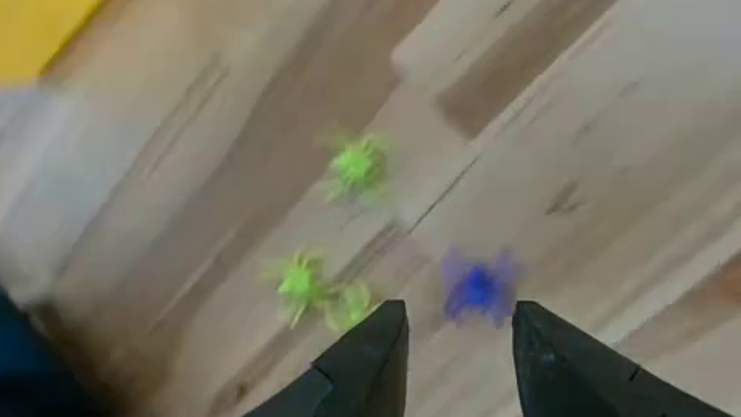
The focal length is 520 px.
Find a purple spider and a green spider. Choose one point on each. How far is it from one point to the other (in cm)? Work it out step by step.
Purple spider: pixel (481, 282), depth ≈ 19.4 cm
Green spider: pixel (360, 161), depth ≈ 19.9 cm
Difference across the image ≈ 6.5 cm
Depth difference = 19.9 - 19.4 = 0.5 cm
Distance = √(difference across the image² + depth difference²) = √(6.5² + 0.5²) = 6.5 cm
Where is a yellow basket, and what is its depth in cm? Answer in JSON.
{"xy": [3, 2], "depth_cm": 18.5}
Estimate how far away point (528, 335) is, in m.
0.091
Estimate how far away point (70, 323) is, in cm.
25.5
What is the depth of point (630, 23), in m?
0.167
